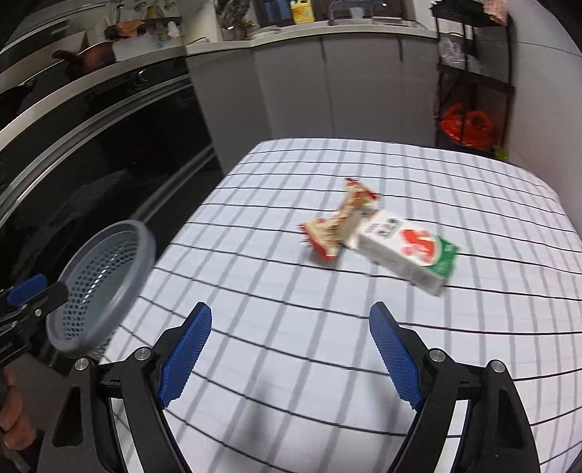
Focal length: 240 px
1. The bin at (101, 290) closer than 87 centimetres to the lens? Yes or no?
yes
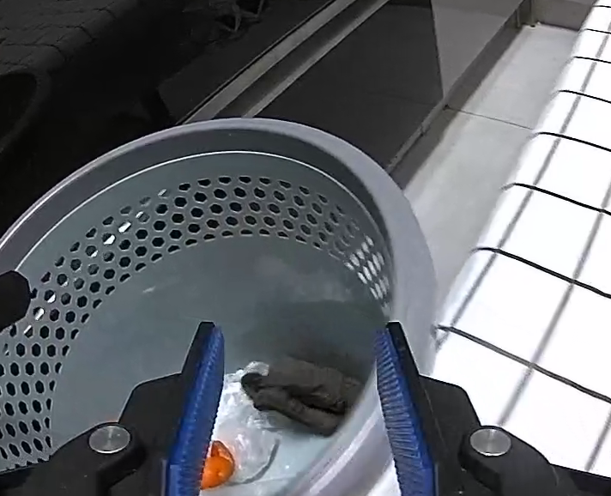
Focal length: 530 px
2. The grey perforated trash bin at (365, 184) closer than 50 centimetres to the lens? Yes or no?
yes
